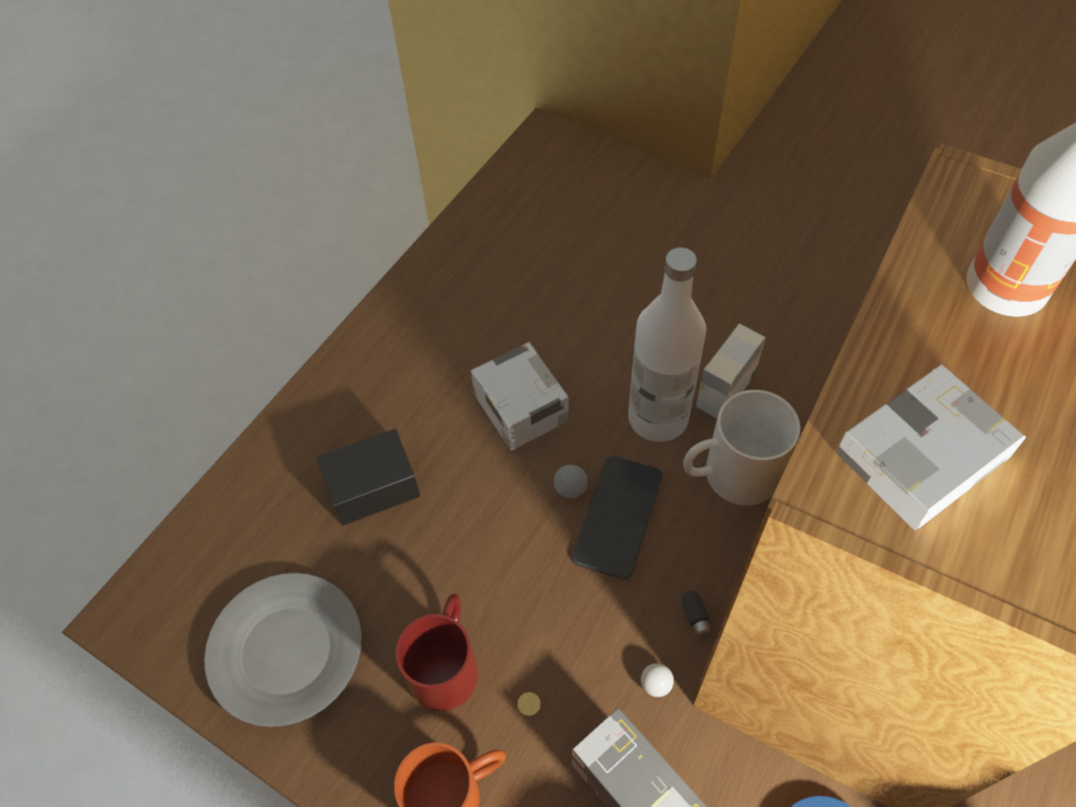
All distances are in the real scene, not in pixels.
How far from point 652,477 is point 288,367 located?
3.871 feet

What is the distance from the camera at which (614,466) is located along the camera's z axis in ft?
3.867

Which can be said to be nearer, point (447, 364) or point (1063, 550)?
point (1063, 550)

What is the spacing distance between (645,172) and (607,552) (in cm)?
61.6

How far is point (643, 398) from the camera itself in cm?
113.9

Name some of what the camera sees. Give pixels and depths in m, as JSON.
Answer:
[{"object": "plug", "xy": [696, 612], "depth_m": 1.064}]

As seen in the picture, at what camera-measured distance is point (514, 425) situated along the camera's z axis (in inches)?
45.60

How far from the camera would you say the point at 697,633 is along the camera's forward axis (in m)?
1.062

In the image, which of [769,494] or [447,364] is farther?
[447,364]

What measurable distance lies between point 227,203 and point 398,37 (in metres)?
0.964

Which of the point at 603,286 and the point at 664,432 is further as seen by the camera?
the point at 603,286

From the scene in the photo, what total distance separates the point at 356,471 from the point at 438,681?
25.9cm

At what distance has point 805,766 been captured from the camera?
998mm

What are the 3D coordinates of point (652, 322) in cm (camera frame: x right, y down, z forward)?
(12.2, -8.7, 103.8)

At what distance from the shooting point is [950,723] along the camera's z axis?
74.6 centimetres

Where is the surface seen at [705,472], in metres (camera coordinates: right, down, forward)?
(0.197, 0.082, 1.147)

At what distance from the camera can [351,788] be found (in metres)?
1.000

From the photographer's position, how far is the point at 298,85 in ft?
8.534
